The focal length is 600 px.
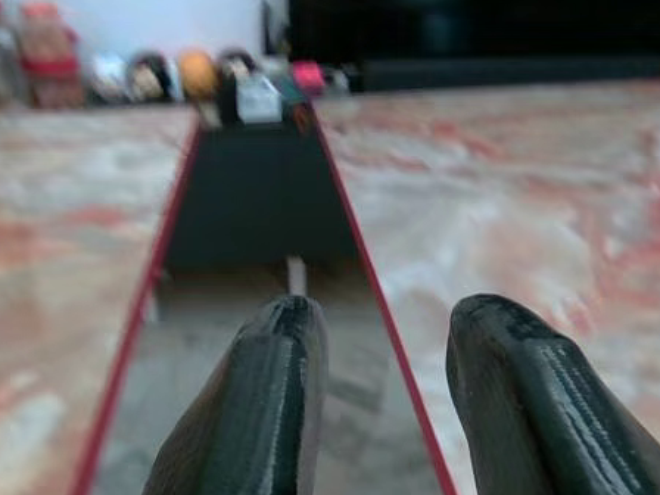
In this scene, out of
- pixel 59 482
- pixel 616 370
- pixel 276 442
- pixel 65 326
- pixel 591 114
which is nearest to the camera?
pixel 276 442

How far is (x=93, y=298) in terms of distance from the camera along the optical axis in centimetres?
37.6

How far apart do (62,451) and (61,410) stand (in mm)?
29

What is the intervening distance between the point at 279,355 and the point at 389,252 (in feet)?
1.136

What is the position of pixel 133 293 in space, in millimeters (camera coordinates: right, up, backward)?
(-125, -30, -380)

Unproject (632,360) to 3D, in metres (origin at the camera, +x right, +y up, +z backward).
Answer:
(0.156, -0.058, -0.297)

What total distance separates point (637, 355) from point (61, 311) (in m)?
0.331

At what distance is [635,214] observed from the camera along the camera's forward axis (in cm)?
45.4

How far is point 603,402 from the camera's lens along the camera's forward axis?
6.6 cm

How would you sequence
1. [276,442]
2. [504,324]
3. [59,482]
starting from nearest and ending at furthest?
[276,442], [504,324], [59,482]

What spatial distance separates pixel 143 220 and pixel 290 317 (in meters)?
0.424

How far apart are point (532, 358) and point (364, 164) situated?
52.0 centimetres

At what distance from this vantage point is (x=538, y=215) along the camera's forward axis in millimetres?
461

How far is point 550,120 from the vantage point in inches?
29.41

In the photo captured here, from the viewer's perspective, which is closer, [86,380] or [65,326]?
[86,380]

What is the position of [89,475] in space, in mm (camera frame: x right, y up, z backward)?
(-105, -99, -256)

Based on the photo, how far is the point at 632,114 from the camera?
772 mm

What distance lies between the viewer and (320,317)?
0.097 m

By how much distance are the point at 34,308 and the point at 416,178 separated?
12.95 inches

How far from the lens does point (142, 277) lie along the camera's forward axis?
1.312ft

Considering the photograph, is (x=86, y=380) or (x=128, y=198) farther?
(x=128, y=198)

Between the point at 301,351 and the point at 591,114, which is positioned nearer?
the point at 301,351

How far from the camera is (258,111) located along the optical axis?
1.287 metres
